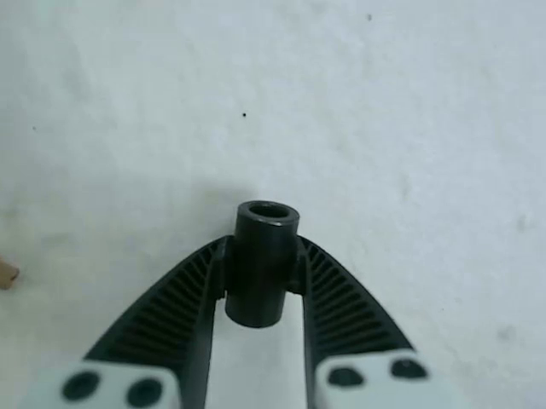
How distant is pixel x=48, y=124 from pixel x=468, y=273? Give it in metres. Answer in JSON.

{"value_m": 0.189}

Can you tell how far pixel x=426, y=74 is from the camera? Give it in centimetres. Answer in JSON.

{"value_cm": 16.8}

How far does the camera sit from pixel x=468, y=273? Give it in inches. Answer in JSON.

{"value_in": 6.9}

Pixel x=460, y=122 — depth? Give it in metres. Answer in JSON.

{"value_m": 0.171}

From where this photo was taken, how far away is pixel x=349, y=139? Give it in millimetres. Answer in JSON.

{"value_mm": 166}

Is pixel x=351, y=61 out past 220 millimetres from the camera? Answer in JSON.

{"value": false}

